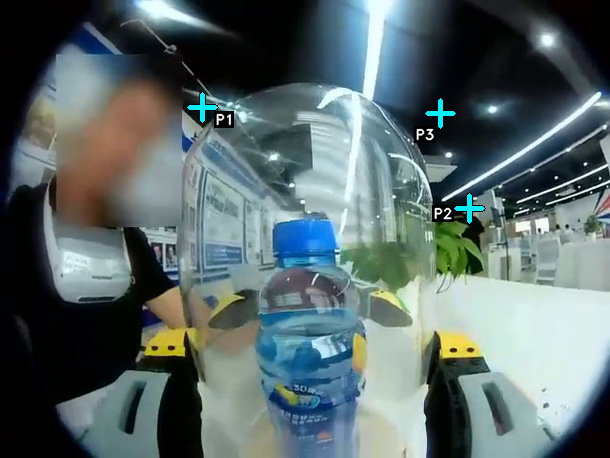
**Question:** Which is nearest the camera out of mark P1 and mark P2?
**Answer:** Pretty sure it's mark P1.

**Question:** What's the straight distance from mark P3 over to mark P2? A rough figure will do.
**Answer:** Approximately 2.7 m.

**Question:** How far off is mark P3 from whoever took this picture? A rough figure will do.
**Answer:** 2.0 m from the camera.

